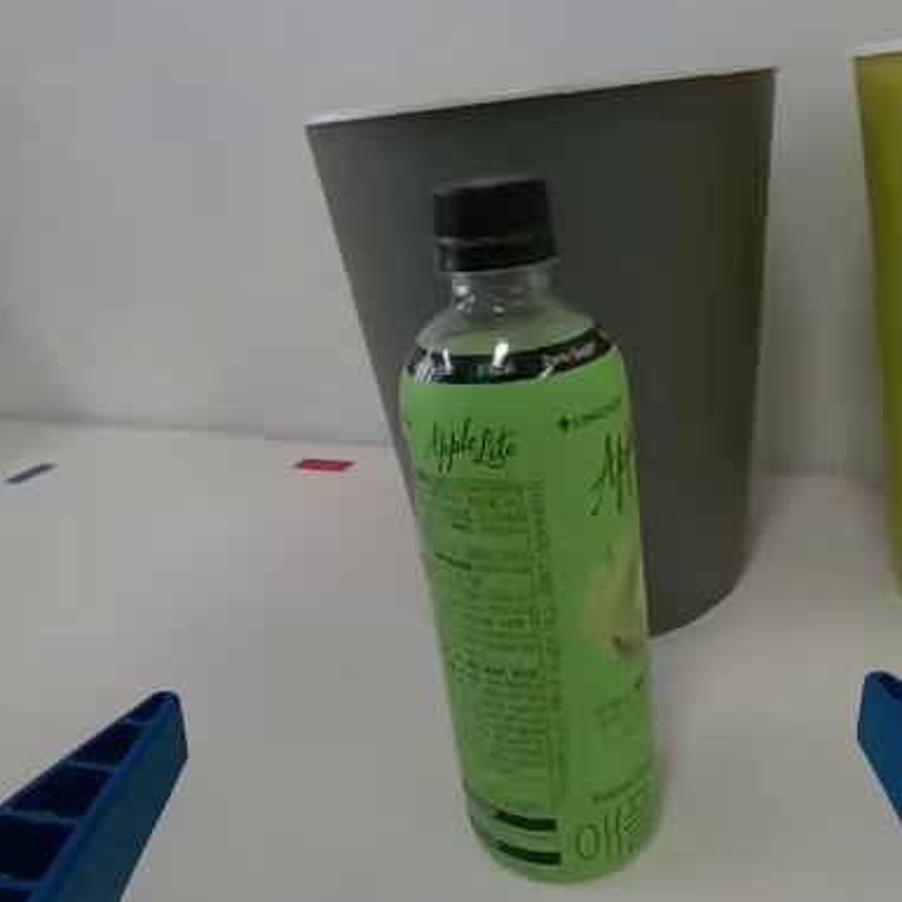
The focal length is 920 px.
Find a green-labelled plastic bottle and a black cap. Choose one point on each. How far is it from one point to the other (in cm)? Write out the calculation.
Green-labelled plastic bottle: at (521, 432), depth ≈ 22.4 cm
Black cap: at (497, 219), depth ≈ 22.2 cm
Offset across the image ≈ 5.2 cm
Depth offset = 22.4 − 22.2 = 0.2 cm
Total distance = √(offset across the image² + depth offset²) = √(5.2² + 0.2²) = 5.2 cm
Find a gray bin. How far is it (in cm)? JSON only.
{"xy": [657, 214], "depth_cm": 33.0}
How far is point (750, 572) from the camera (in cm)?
44.4
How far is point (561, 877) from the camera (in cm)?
27.7
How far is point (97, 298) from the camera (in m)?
0.706
